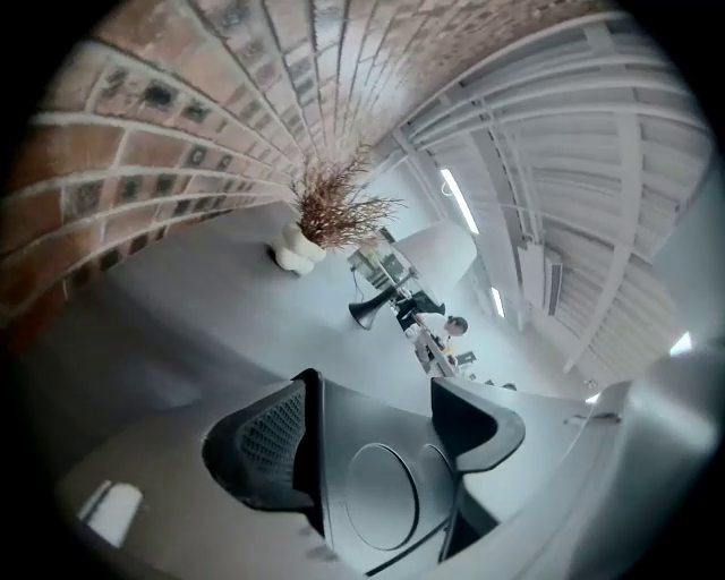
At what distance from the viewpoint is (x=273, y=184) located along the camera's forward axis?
0.648m

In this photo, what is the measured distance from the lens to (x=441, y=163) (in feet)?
8.269

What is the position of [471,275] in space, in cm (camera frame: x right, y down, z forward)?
(252.8, -40.1, 372.7)

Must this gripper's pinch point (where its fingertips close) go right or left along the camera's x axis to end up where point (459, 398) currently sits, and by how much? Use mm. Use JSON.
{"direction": "right", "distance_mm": 31}

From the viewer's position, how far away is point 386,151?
2637 millimetres

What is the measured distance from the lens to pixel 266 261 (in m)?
0.297

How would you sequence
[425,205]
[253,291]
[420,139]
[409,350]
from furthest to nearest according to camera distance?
[425,205] > [420,139] > [409,350] > [253,291]

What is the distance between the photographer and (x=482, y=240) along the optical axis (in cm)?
302.4

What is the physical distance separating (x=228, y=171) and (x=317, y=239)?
0.314 m

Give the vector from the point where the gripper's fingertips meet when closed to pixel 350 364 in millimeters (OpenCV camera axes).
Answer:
(-38, 82, 198)

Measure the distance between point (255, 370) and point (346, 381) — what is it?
151 mm

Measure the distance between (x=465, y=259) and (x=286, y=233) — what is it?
16.27 inches

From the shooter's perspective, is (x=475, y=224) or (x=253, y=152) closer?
(x=253, y=152)

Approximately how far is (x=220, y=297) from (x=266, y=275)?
110 millimetres

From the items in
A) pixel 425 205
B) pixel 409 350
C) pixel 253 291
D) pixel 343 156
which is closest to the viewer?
pixel 253 291

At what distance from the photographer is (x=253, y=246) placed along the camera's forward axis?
0.287 m

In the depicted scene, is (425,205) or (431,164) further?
(425,205)

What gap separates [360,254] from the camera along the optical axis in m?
3.815

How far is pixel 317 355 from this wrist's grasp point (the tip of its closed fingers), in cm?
17.1

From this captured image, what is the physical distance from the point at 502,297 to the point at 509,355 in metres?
1.392

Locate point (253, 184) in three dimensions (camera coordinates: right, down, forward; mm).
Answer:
(-400, -384, 480)

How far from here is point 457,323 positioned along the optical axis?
195.1cm

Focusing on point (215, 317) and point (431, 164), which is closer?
point (215, 317)

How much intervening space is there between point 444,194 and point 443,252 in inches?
120.51

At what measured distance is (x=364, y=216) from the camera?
0.296 metres

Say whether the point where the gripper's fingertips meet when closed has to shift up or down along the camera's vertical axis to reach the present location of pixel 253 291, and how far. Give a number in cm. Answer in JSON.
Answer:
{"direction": "up", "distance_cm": 5.5}

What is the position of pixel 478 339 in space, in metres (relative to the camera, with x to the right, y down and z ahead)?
(2.727, 1.141, 3.660)
